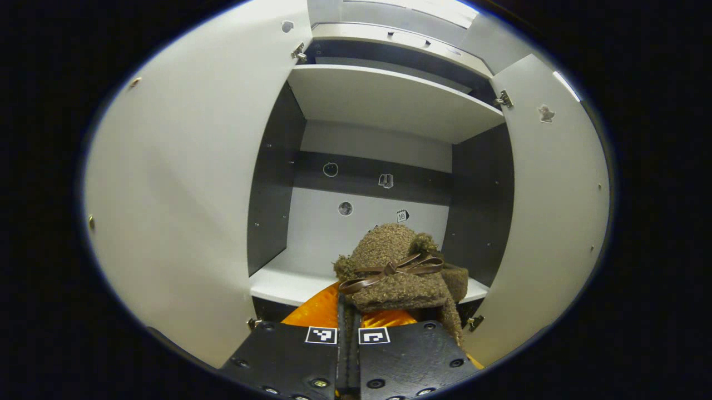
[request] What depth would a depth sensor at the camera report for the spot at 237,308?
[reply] Approximately 17.8 cm.
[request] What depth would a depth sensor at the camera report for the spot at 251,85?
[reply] Approximately 14.9 cm.
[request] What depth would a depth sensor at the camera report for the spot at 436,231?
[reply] Approximately 51.5 cm.
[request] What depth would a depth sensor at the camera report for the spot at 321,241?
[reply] Approximately 51.3 cm.
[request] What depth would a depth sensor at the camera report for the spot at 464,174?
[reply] Approximately 42.8 cm.
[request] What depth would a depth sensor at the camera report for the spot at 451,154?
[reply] Approximately 49.2 cm.
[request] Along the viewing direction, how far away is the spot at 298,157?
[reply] That's 48.5 cm.
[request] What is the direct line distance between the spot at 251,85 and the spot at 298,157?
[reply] The distance is about 33.9 cm.
